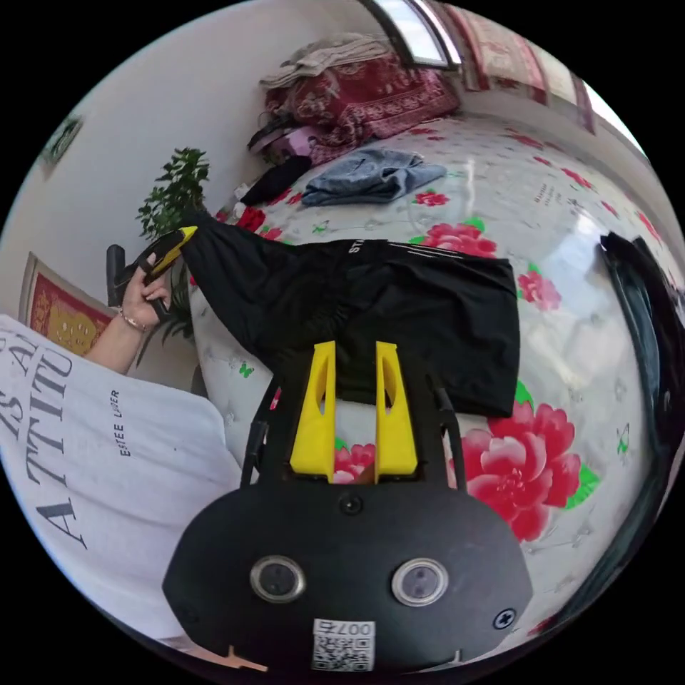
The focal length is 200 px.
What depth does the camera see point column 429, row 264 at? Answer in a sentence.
The depth of point column 429, row 264 is 28.5 centimetres.
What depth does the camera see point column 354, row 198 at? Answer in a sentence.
The depth of point column 354, row 198 is 44.1 centimetres.
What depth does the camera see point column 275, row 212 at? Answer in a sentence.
The depth of point column 275, row 212 is 61.6 centimetres.
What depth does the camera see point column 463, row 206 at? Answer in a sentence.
The depth of point column 463, row 206 is 32.6 centimetres.
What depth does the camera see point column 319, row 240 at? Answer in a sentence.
The depth of point column 319, row 240 is 44.0 centimetres.
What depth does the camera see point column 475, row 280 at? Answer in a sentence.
The depth of point column 475, row 280 is 25.1 centimetres.
